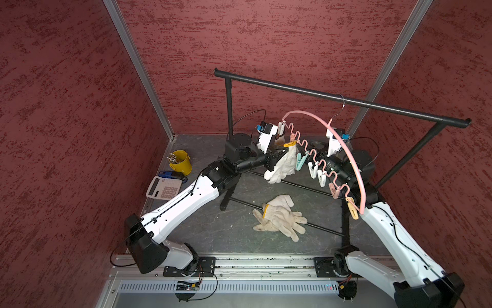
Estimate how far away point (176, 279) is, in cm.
73.0
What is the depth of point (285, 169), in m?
0.728
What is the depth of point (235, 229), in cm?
85.5
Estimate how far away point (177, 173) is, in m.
0.980
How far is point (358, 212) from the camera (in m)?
0.520
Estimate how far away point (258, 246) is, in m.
0.809
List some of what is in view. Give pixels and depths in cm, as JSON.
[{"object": "blue stapler", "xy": [174, 175], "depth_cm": 97.7}, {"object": "yellow cup", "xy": [178, 160], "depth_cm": 94.4}]
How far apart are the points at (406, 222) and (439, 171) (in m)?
0.276
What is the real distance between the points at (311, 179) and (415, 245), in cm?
29.3
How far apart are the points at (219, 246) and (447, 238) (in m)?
0.841
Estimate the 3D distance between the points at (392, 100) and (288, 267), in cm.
90.2
